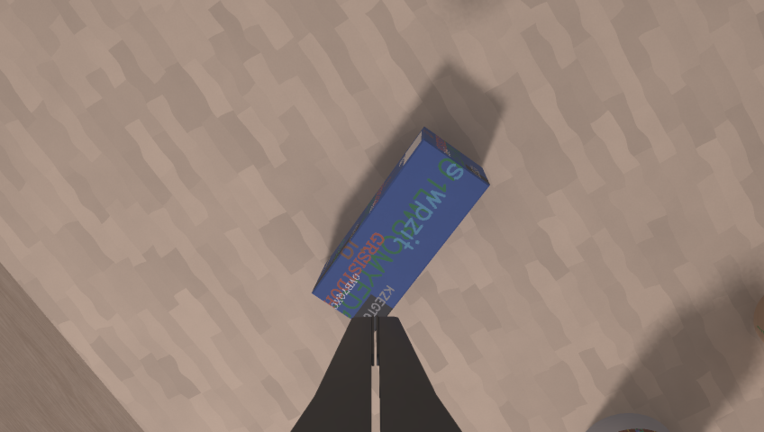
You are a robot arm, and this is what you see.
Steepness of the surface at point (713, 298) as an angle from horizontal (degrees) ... 0
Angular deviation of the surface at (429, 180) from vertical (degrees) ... 90
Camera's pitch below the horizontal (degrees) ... 73
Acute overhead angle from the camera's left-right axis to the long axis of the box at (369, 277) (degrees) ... 55
